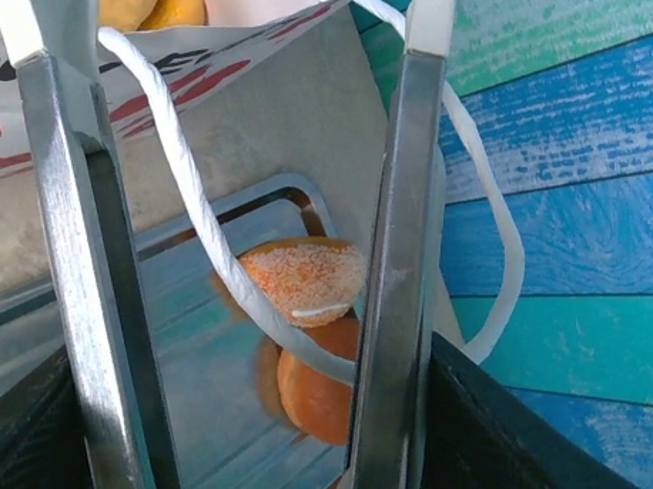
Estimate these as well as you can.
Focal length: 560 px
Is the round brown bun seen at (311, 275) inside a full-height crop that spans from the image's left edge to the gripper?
no

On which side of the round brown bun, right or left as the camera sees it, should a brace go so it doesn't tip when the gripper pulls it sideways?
left

